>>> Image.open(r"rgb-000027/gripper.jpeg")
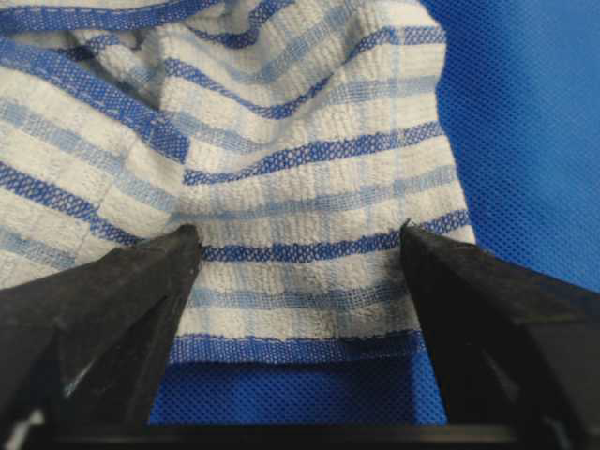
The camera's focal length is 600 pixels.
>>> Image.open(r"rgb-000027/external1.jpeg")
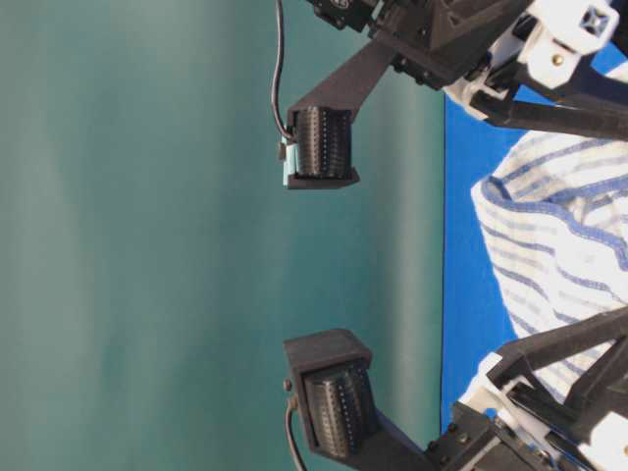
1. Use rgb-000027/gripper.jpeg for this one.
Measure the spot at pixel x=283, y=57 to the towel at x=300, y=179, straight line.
32 mm
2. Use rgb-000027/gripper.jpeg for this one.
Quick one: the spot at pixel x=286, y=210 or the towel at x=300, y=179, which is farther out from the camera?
the spot at pixel x=286, y=210
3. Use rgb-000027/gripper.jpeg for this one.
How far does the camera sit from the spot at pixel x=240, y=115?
162 mm
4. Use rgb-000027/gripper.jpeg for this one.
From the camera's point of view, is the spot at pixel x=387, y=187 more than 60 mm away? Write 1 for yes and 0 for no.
1
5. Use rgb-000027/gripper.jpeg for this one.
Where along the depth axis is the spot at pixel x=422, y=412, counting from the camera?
152 mm
